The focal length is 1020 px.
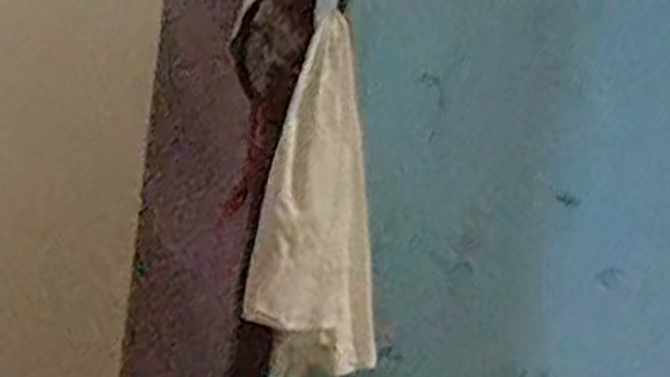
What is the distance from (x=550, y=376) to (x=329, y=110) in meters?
0.64

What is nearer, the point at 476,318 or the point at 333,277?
the point at 333,277

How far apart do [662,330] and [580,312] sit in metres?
0.10

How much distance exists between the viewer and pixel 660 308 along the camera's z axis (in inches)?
46.81

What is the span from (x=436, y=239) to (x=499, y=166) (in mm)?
164

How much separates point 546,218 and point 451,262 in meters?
0.18

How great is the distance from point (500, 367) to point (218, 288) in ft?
2.02

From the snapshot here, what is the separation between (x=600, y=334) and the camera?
1270 mm

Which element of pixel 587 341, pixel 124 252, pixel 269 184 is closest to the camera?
pixel 124 252

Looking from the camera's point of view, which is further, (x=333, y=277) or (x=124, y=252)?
(x=333, y=277)

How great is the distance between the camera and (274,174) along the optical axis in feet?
2.85

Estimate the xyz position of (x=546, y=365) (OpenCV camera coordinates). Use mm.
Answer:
(278, 233, 1342)

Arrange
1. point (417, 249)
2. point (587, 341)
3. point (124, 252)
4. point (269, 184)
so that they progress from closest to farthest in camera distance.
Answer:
point (124, 252)
point (269, 184)
point (587, 341)
point (417, 249)

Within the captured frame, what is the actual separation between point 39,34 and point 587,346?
2.900ft

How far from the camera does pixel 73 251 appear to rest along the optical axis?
0.60 metres

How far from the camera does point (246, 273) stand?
0.89 metres

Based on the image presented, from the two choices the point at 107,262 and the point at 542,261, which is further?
the point at 542,261

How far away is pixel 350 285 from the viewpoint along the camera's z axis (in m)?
0.92

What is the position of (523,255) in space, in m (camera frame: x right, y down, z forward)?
(0.246, 0.087, 1.339)

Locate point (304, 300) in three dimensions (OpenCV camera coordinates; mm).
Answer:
(-26, 98, 891)

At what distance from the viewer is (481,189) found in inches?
52.80

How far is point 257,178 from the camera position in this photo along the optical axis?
0.88 meters

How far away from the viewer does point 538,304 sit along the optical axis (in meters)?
1.32
